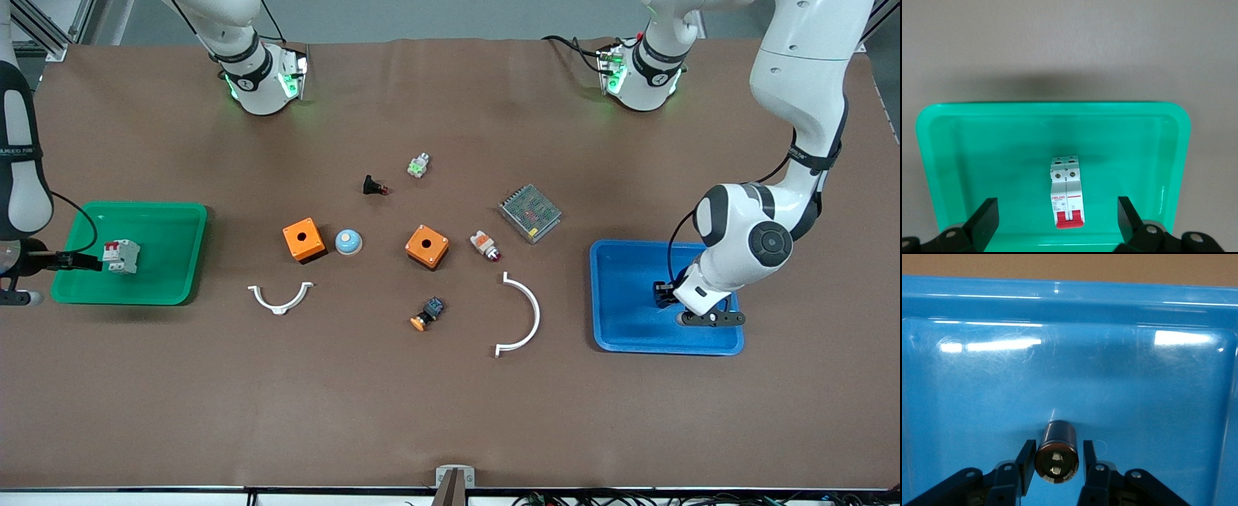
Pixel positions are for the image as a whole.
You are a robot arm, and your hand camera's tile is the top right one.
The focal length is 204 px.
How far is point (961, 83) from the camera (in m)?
0.254
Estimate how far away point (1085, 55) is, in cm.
24.7
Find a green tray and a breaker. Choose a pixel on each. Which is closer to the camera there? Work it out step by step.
Green tray: at (954, 157), depth ≈ 28.2 cm
Breaker: at (1067, 191), depth ≈ 23.3 cm
Depths: 23.3 < 28.2
Answer: breaker
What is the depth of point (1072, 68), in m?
0.252
